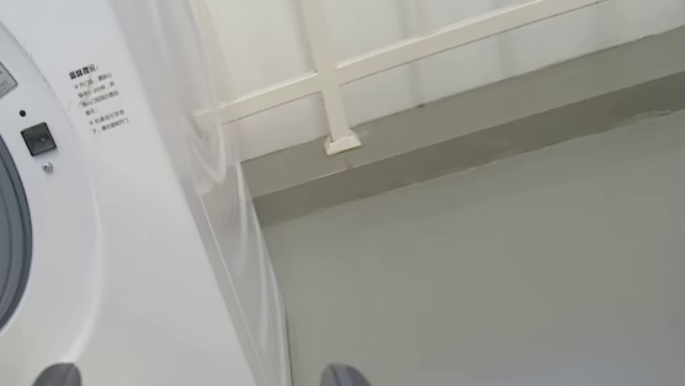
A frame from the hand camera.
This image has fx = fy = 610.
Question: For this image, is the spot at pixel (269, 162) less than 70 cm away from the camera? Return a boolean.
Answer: False

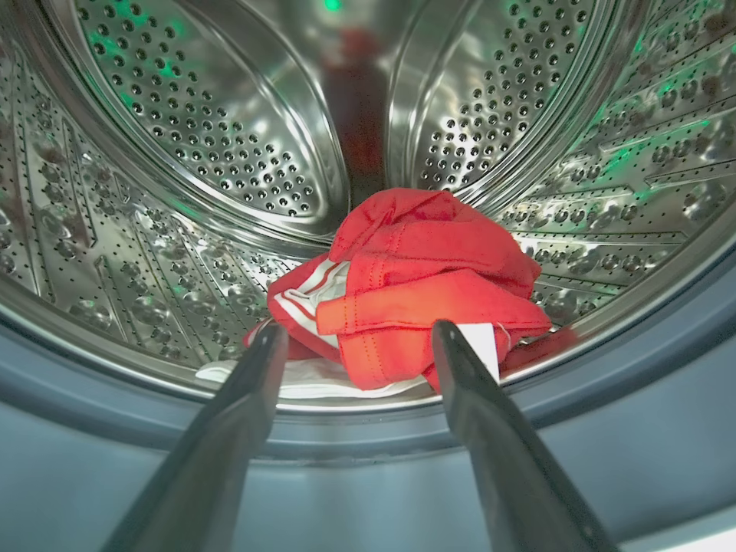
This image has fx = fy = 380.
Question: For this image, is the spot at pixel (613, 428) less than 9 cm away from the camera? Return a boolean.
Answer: False

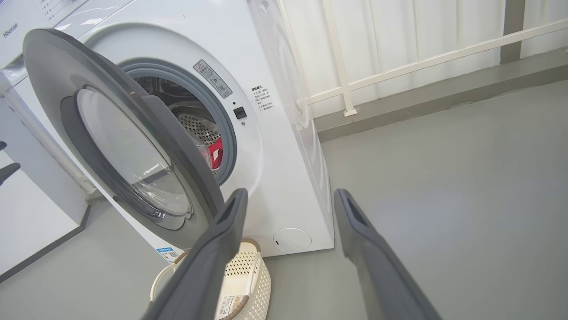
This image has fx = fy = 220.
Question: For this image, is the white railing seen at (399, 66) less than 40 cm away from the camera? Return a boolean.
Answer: False

